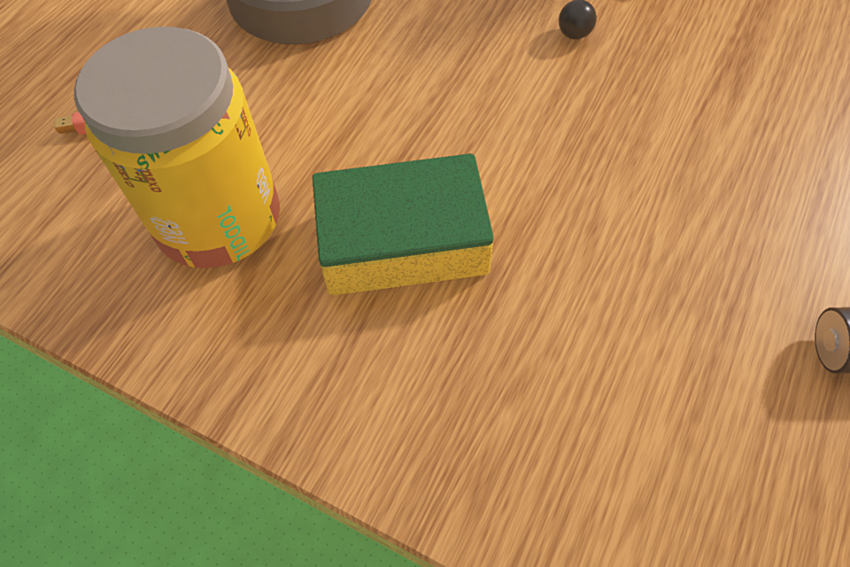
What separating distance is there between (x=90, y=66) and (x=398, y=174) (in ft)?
0.52

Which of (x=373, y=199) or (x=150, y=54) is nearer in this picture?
(x=150, y=54)

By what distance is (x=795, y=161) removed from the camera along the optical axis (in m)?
0.43

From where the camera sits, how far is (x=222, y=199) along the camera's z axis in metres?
0.35

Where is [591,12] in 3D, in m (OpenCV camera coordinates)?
(0.111, -0.180, 0.464)

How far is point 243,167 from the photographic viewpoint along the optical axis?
34.8 centimetres

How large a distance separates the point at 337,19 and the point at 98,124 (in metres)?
0.22

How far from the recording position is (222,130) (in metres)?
0.32

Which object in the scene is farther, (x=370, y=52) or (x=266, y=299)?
(x=370, y=52)

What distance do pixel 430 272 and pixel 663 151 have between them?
17.2cm

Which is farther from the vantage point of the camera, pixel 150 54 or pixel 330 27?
pixel 330 27

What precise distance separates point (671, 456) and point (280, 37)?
361 mm

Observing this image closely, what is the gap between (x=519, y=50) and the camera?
479 millimetres

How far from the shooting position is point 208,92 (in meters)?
0.31

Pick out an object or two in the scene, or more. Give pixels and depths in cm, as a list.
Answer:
- jar (180, 143): 31.1 cm

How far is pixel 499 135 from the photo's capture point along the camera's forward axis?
0.44 meters

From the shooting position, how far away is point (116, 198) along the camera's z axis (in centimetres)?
42.3

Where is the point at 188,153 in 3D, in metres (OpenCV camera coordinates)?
(-0.107, -0.059, 0.316)
